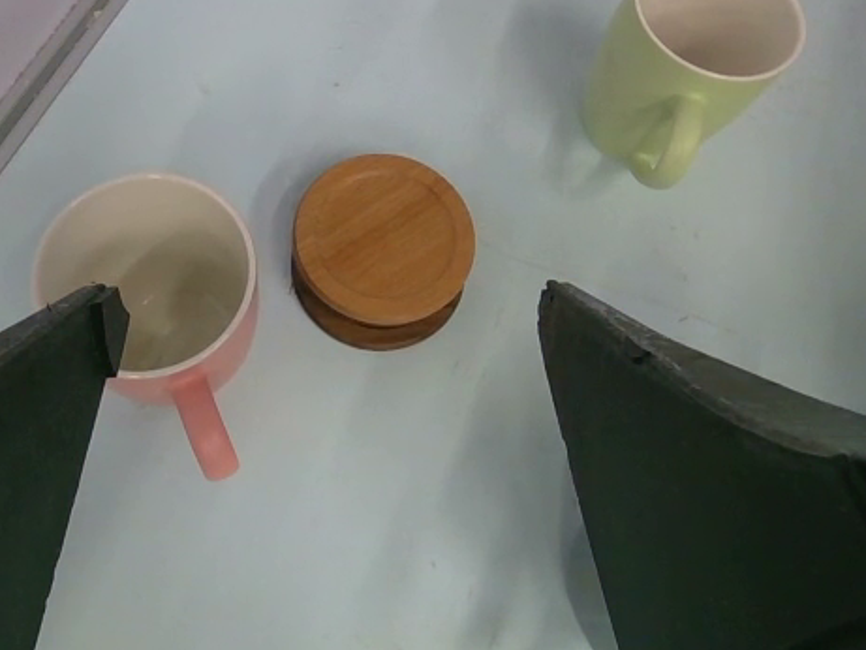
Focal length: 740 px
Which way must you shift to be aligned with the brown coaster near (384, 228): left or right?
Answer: Right.
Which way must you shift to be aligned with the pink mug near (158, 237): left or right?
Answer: Left.
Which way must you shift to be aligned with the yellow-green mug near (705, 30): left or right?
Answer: Right.
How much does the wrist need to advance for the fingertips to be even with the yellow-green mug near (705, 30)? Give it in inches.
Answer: Estimated 9.3 in.
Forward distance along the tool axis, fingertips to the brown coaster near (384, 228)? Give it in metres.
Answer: 0.146 m forward.
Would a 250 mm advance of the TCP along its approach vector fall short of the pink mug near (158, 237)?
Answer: no
